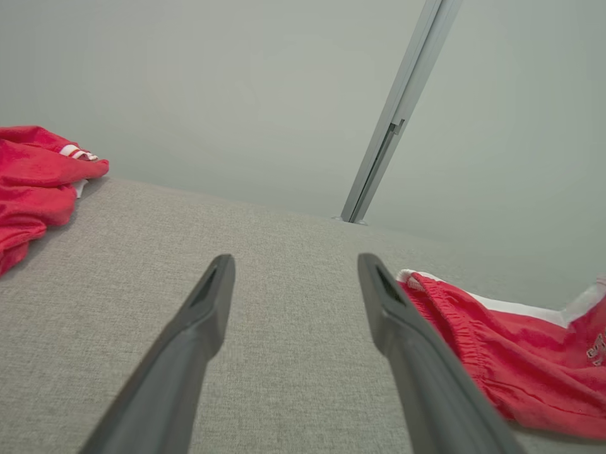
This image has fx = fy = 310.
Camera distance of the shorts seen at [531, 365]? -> Roughly 22.3 cm from the viewpoint.
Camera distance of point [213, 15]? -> Roughly 55.7 cm from the viewpoint.
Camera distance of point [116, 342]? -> Roughly 19.4 cm from the viewpoint.
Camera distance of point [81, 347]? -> Roughly 18.5 cm from the viewpoint.
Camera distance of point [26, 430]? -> Roughly 14.2 cm from the viewpoint.
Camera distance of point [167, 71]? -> Roughly 59.1 cm from the viewpoint.
